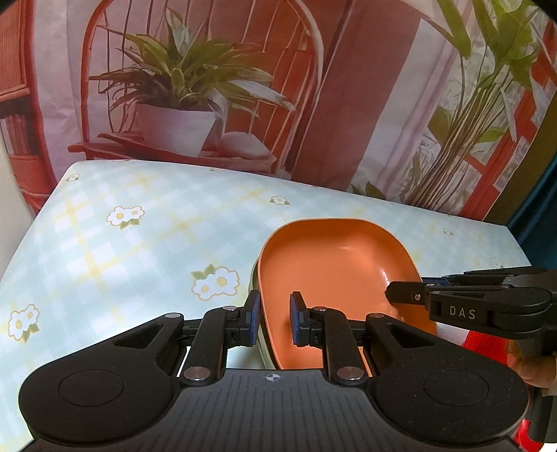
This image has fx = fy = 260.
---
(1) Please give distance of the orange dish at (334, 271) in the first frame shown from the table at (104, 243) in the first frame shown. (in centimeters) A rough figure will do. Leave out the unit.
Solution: 23
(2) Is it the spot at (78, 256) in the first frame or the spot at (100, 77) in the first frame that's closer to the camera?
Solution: spot at (78, 256) in the first frame
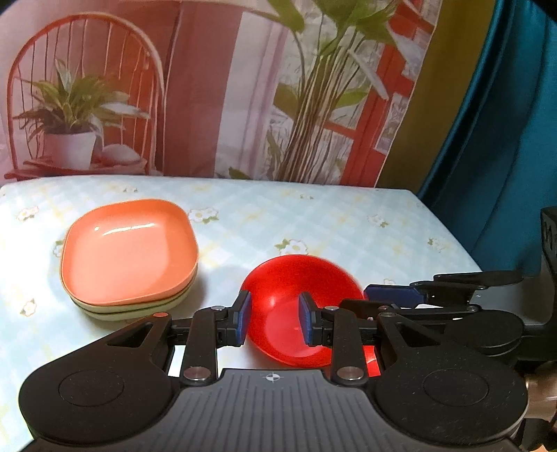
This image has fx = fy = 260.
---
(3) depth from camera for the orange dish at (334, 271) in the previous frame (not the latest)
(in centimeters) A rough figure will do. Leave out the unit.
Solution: 21
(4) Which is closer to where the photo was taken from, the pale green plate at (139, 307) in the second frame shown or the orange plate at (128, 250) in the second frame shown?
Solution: pale green plate
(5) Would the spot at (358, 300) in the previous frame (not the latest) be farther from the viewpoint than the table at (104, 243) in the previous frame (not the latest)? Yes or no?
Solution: no
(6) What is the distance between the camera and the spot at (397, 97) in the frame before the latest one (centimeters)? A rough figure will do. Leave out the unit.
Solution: 34
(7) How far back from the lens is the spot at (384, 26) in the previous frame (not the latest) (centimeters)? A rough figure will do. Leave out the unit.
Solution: 26
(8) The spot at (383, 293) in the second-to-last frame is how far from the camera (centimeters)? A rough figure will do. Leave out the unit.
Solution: 21
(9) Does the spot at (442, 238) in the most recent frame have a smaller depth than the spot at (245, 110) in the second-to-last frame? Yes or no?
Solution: no
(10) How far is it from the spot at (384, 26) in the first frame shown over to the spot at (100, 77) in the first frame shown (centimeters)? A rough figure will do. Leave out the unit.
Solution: 45
